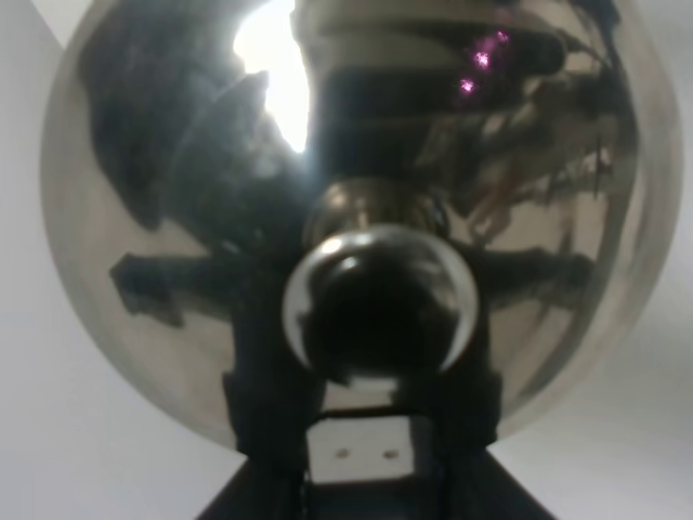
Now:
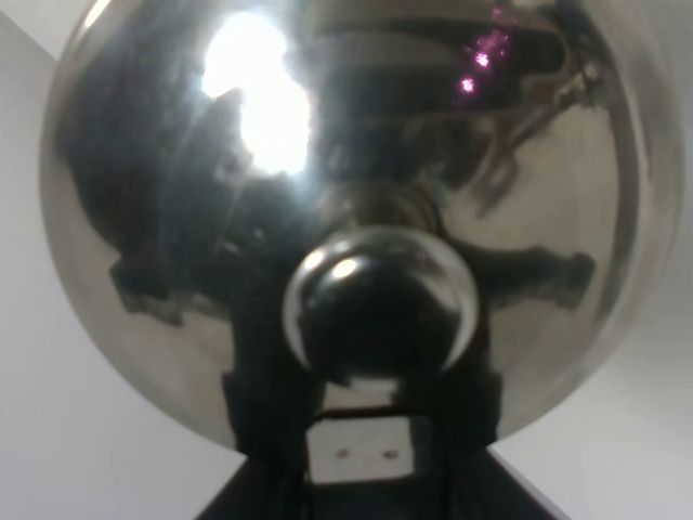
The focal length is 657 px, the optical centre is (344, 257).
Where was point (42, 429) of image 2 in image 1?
out of view
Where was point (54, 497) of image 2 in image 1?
out of view
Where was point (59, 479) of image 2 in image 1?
out of view
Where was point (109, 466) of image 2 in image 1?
out of view
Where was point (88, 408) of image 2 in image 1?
out of view
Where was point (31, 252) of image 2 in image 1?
out of view
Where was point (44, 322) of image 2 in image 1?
out of view
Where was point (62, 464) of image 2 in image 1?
out of view
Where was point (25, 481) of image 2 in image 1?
out of view
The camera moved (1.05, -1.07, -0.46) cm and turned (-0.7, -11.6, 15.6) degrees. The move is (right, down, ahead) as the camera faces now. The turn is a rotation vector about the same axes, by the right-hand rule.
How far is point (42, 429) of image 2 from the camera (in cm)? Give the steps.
Match in image 1: out of view, so can't triangulate
Depth ≈ 32.5 cm
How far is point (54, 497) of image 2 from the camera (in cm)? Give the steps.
Match in image 1: out of view, so can't triangulate
Depth ≈ 32.0 cm
